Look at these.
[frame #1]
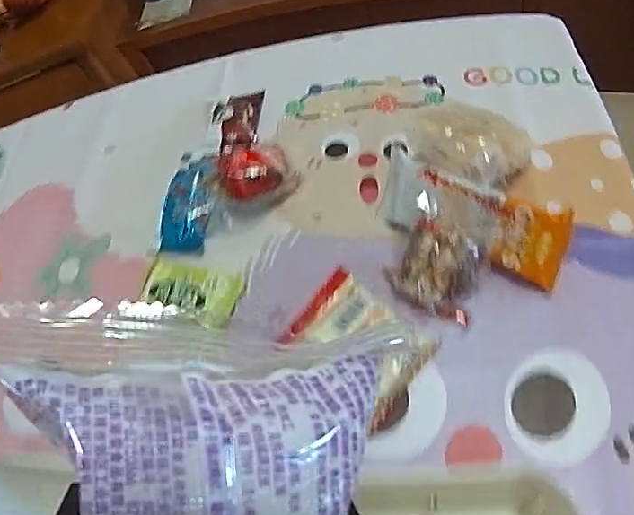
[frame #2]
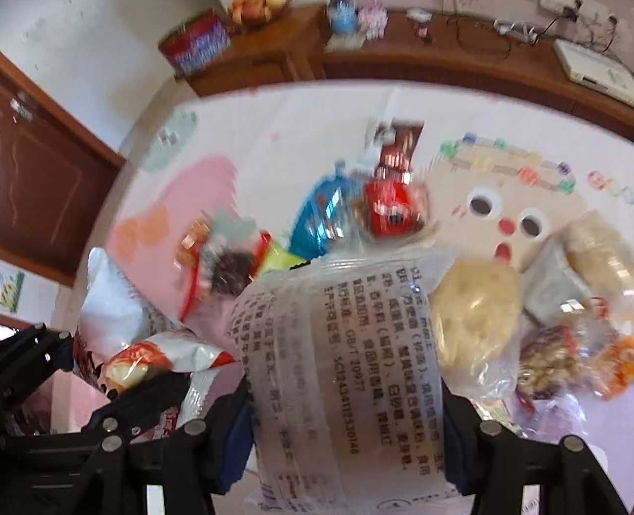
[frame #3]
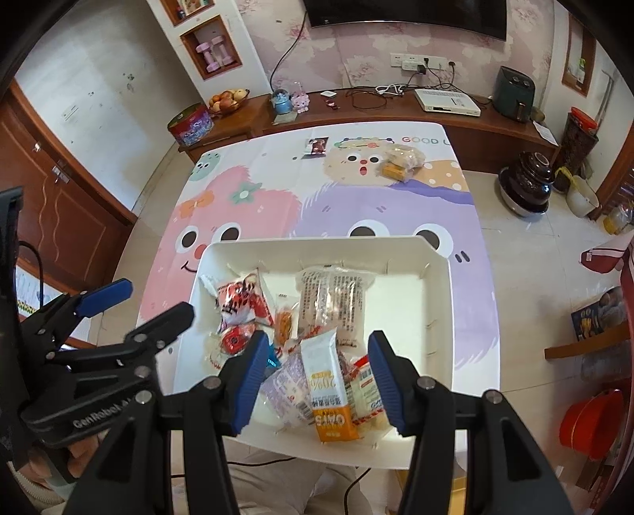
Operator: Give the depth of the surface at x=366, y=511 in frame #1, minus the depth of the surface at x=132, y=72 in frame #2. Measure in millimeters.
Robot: -1253
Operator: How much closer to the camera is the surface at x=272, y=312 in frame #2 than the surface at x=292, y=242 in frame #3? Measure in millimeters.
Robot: 185
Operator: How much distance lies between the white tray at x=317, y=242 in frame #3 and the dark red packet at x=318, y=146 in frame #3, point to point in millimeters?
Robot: 297
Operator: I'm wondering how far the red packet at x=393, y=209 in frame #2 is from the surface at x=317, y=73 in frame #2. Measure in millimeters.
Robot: 961
